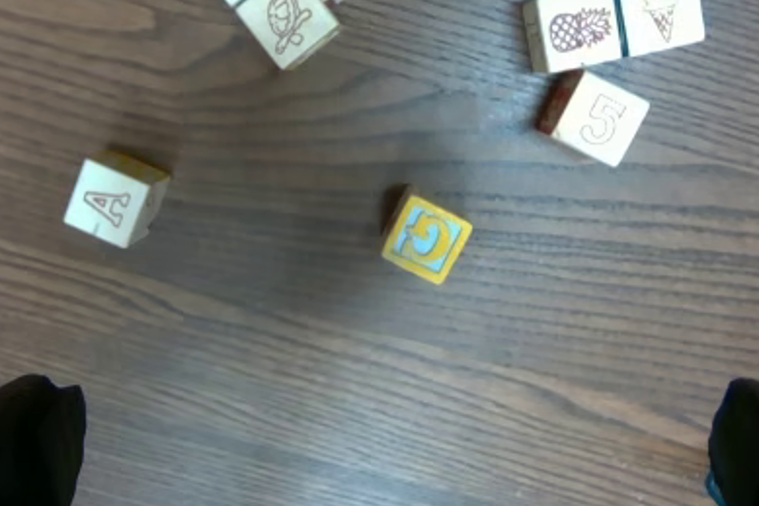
Q: Gripper pointing at the yellow cube at pixel (430, 231) with under 1.4 inches of offset from its axis? Answer yes or no.
A: No
Q: how far forward along the gripper's pointing direction is the yellow cube at pixel (430, 231) relative to the finger tips
A: Approximately 6.3 inches
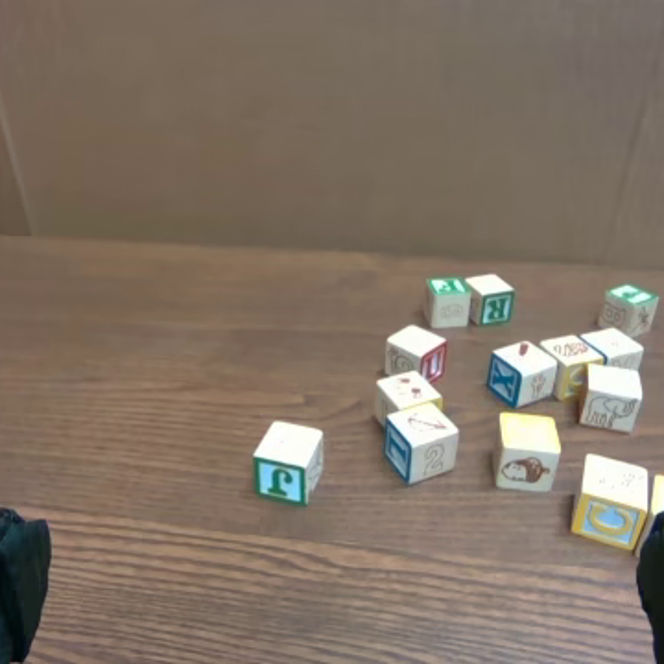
Q: how far forward along the gripper's pointing direction is the pale wooden cube at pixel (526, 458) relative to the finger tips
A: Approximately 7.3 inches
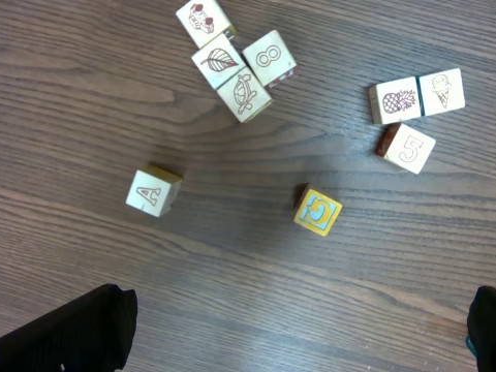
Q: how far forward along the gripper's pointing direction is the yellow cube at pixel (319, 208) relative to the finger tips
A: Approximately 6.3 inches
